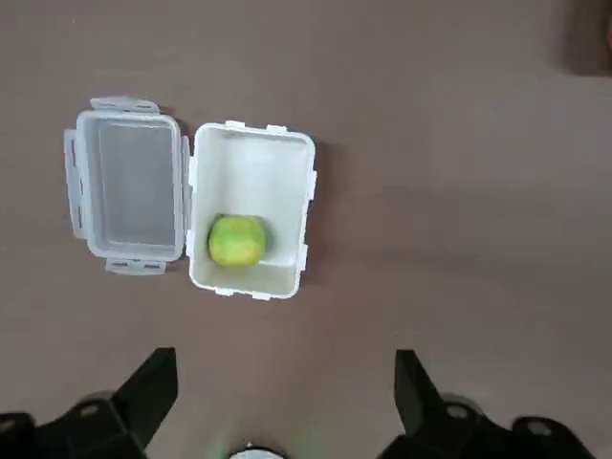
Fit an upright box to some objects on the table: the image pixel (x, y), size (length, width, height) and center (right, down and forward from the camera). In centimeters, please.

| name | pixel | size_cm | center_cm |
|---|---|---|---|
| white plastic container | [137, 194] | [37.8, 26.0, 10.1] | [-18.3, -4.6, 53.2] |

